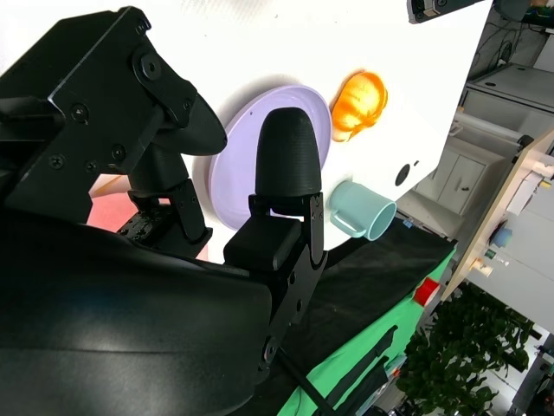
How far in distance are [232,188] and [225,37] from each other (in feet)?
0.54

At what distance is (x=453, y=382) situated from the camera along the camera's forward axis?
11.264 ft

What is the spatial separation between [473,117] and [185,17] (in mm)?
2114

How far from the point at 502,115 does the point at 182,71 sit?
230.2cm

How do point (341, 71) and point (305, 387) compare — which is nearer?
point (341, 71)

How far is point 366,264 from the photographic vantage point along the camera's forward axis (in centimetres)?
107.2

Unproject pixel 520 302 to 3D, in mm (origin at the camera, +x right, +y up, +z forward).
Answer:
(1554, -590, 2173)

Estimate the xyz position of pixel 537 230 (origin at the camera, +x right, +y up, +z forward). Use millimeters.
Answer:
(1507, -115, 1972)

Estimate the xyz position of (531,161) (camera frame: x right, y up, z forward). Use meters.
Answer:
(1.304, 0.252, 1.742)

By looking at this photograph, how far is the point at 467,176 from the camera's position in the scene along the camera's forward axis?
191.1 centimetres

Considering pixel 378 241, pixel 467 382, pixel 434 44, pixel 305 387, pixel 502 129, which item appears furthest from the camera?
pixel 467 382

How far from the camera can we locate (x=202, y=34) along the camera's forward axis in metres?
0.29

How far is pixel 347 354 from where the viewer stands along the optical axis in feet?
3.03

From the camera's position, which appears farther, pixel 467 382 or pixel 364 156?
pixel 467 382

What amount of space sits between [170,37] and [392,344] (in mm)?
1273

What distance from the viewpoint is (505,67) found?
7.975 feet

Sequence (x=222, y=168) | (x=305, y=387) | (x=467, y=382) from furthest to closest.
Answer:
(x=467, y=382)
(x=305, y=387)
(x=222, y=168)

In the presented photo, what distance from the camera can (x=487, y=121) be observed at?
1.99 m

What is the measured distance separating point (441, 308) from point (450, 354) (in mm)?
476

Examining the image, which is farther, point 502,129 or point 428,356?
point 428,356

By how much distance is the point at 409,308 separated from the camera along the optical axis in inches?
45.15

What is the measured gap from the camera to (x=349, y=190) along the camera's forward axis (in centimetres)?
59.0

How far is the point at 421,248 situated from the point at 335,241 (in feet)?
1.86
